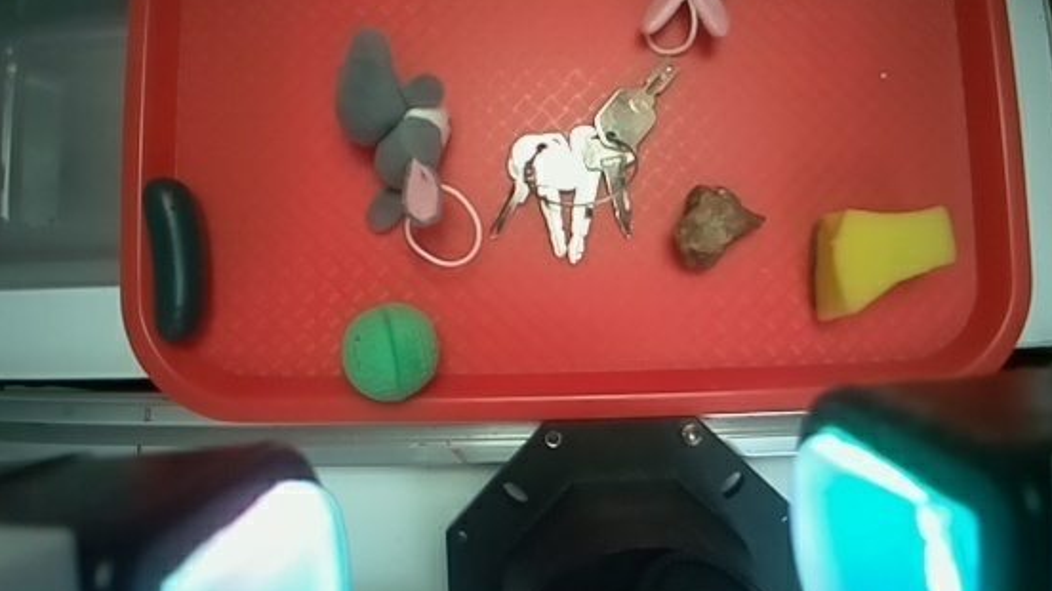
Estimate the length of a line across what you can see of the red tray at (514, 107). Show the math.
Actual size: about 40.7 cm
Endpoints: (126, 107), (1014, 107)
Size in the image = 1014 - 126 = 888 px
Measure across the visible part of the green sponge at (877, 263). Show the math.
Actual size: about 5.8 cm
Endpoints: (812, 266), (952, 261)
Size in the image = sqrt((952 - 812)^2 + (266 - 261)^2) = 140 px
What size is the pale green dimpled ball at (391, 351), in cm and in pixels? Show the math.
Actual size: about 4.0 cm
Endpoints: (391, 304), (391, 401)
Size in the image = 401 - 304 = 97 px
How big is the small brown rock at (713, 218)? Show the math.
Actual size: about 3.2 cm
Endpoints: (676, 249), (736, 199)
Size in the image = sqrt((736 - 676)^2 + (249 - 199)^2) = 78 px
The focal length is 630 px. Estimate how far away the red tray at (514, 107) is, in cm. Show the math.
Distance from the camera = focal length * actual size / size in the image = 630 * 40.7 / 888 = 28.9 cm
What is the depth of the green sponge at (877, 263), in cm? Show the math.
Distance from the camera = focal length * actual size / size in the image = 630 * 5.8 / 140 = 26.1 cm
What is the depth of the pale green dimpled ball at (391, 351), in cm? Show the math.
Distance from the camera = focal length * actual size / size in the image = 630 * 4.0 / 97 = 26.0 cm
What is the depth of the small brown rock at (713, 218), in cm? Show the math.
Distance from the camera = focal length * actual size / size in the image = 630 * 3.2 / 78 = 25.8 cm
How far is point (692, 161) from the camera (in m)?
0.291
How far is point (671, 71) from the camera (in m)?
0.292
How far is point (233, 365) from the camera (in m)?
0.284
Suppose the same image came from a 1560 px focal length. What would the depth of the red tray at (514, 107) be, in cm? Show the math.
Distance from the camera = focal length * actual size / size in the image = 1560 * 40.7 / 888 = 71.5 cm
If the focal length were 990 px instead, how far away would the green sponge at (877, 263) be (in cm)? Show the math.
Distance from the camera = focal length * actual size / size in the image = 990 * 5.8 / 140 = 41.0 cm
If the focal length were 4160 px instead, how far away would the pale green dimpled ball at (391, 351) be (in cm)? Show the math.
Distance from the camera = focal length * actual size / size in the image = 4160 * 4.0 / 97 = 171.5 cm
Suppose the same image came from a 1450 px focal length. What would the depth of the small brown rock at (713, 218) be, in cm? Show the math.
Distance from the camera = focal length * actual size / size in the image = 1450 * 3.2 / 78 = 59.5 cm
